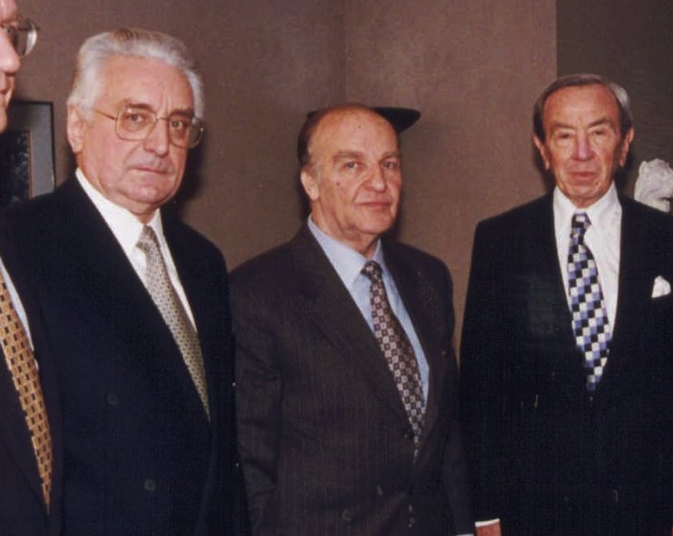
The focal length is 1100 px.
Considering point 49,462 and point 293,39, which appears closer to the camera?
point 49,462

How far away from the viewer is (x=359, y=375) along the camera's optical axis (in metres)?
2.49

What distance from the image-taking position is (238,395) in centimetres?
248

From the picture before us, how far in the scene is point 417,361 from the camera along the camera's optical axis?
264cm

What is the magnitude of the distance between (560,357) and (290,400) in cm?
72

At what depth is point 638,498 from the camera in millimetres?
2667

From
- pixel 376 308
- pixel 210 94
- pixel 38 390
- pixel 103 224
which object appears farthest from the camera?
pixel 210 94

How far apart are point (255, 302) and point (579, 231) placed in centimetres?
90

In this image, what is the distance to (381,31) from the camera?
4.46 metres

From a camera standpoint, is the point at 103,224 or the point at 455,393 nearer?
the point at 103,224

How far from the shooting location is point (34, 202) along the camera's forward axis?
2.17m

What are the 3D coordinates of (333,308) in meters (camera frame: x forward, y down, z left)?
(2.51, 0.09, 0.01)

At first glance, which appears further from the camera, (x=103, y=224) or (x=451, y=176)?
(x=451, y=176)

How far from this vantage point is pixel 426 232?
14.4 feet

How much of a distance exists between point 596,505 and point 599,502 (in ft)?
0.04

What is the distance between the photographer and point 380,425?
2.49 m

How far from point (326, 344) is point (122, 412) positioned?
60 centimetres

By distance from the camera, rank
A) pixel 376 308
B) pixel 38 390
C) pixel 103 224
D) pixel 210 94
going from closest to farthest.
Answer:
1. pixel 38 390
2. pixel 103 224
3. pixel 376 308
4. pixel 210 94

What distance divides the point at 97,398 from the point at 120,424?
0.21 ft

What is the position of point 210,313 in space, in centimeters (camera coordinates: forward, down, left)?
(230, 10, 26)

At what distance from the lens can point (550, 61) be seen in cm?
395

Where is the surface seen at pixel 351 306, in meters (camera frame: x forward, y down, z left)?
(2.53, 0.09, -0.03)

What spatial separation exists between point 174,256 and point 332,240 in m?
0.46
